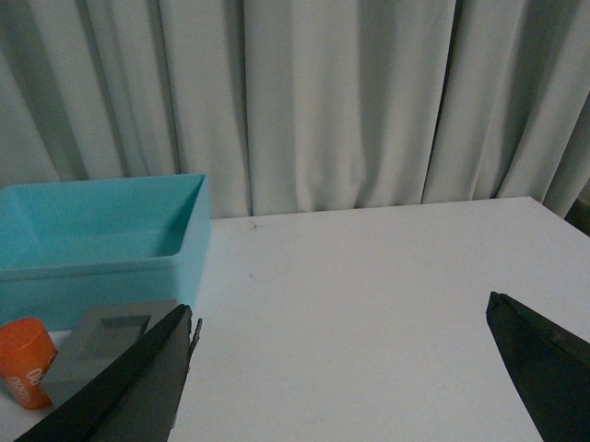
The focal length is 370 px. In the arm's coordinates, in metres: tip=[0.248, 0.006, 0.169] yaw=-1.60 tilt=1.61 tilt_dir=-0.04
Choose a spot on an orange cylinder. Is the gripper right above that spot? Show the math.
Orange cylinder: pixel (28, 349)
Spot straight below the gripper: below the picture
Error right in the picture ≈ -0.260 m
Error up in the picture ≈ 0.165 m
Picture right, in the arm's axes = (cos(yaw), sin(yaw)) = (cos(-1.60), sin(-1.60)) = (-0.029, -1.000)
Picture up, in the arm's axes = (-sin(yaw), cos(yaw)) = (1.000, -0.029)
Move = error right · picture right + error up · picture up = -0.260 · (-0.029, -1.000) + 0.165 · (1.000, -0.029) = (0.173, 0.255) m
Target = tip + move = (0.248, 0.006) + (0.173, 0.255) = (0.421, 0.261) m
Distance to move = √(0.173² + 0.255²) = 0.308 m
Lined up (within 0.02 m)? 0.308 ≥ 0.02, so no
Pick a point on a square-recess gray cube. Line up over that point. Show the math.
Square-recess gray cube: pixel (107, 329)
Spot straight below the gripper: below the picture
Error right in the picture ≈ -0.202 m
Error up in the picture ≈ 0.197 m
Picture right, in the arm's axes = (cos(yaw), sin(yaw)) = (cos(-1.60), sin(-1.60)) = (-0.029, -1.000)
Picture up, in the arm's axes = (-sin(yaw), cos(yaw)) = (1.000, -0.029)
Move = error right · picture right + error up · picture up = -0.202 · (-0.029, -1.000) + 0.197 · (1.000, -0.029) = (0.203, 0.196) m
Target = tip + move = (0.248, 0.006) + (0.203, 0.196) = (0.451, 0.202) m
Distance to move = √(0.203² + 0.196²) = 0.282 m
Already lined up (within 0.02 m)? 0.282 ≥ 0.02, so no
